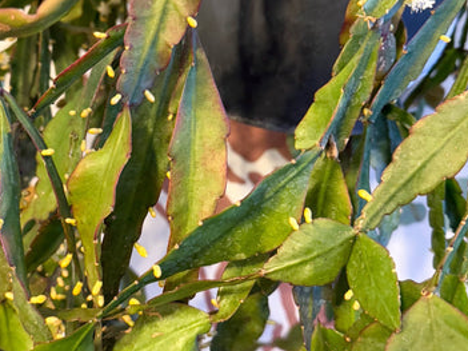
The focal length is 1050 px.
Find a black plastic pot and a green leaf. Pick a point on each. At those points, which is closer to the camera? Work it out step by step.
Black plastic pot: at (294, 4), depth ≈ 64.3 cm
Green leaf: at (139, 176), depth ≈ 54.4 cm
Compare the depths: 54.4 < 64.3
Closer to the camera: green leaf
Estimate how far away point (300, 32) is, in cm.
65.2
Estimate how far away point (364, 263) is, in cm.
50.6
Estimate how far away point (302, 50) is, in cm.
65.7
